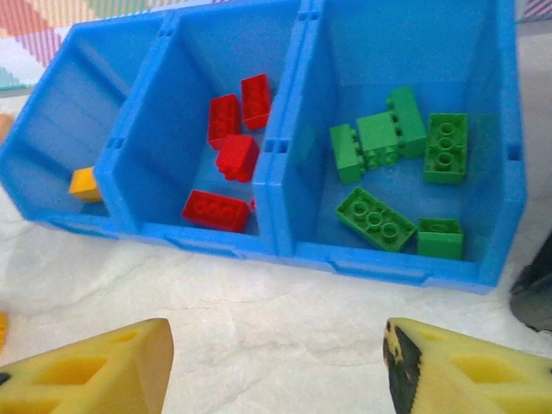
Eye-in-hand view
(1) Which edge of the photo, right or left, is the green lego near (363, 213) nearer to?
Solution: right
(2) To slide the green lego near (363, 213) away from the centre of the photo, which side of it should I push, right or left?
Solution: left
